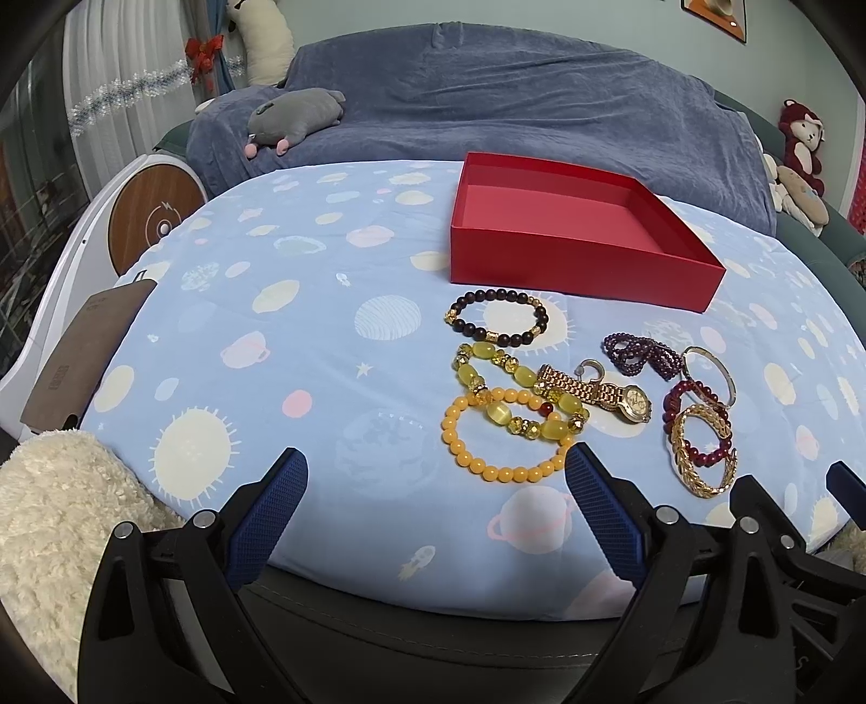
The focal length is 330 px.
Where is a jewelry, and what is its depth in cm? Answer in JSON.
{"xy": [494, 294], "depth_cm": 23.9}
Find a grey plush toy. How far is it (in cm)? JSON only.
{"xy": [281, 123], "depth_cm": 84.8}
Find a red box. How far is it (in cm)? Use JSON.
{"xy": [530, 223], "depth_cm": 32.7}
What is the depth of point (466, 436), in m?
0.165
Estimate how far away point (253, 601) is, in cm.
10.3
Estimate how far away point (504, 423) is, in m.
0.165
